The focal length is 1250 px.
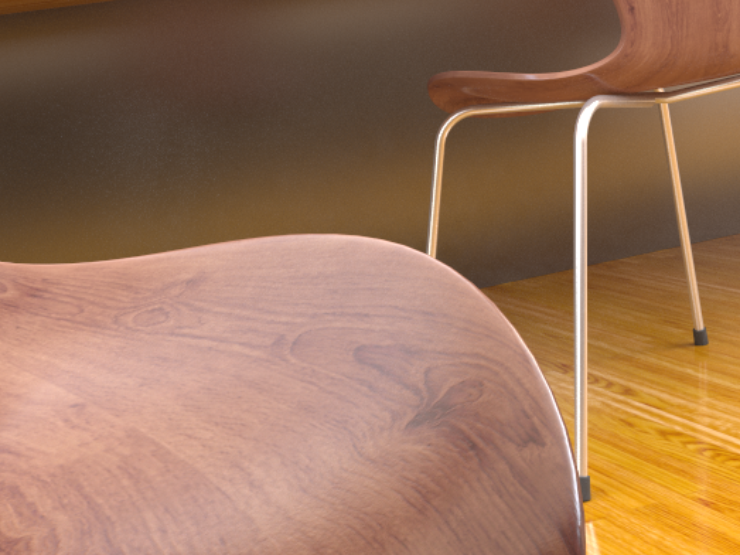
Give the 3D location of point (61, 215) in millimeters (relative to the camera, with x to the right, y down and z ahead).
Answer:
(-471, -94, 1888)

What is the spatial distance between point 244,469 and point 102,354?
128mm

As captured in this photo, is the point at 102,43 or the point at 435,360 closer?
the point at 435,360

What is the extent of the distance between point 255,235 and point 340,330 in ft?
5.73

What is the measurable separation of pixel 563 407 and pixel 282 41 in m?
0.82

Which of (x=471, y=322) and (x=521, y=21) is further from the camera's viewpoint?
(x=521, y=21)

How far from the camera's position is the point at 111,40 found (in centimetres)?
188

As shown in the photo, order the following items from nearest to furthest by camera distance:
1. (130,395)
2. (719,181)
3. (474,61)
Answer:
(130,395) → (474,61) → (719,181)

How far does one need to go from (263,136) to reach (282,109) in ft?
0.17

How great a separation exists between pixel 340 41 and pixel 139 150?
37cm

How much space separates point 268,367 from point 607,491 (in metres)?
0.98

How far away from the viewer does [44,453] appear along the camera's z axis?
28cm

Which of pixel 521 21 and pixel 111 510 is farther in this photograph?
pixel 521 21

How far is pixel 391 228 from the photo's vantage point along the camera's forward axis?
2107mm

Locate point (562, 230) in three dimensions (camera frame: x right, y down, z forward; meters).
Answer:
(0.33, -0.08, 2.24)

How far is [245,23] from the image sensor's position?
1964 mm

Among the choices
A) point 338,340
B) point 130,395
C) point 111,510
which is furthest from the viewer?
point 130,395

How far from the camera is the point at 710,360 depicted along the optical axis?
1600 mm

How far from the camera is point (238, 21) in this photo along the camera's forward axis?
77.1 inches

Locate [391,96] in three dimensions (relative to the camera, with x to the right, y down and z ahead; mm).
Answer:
(34, -296, 2077)

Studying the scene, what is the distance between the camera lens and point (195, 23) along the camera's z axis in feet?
6.34

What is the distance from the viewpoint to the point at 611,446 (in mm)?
1332

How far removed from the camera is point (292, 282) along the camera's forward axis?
0.32 meters
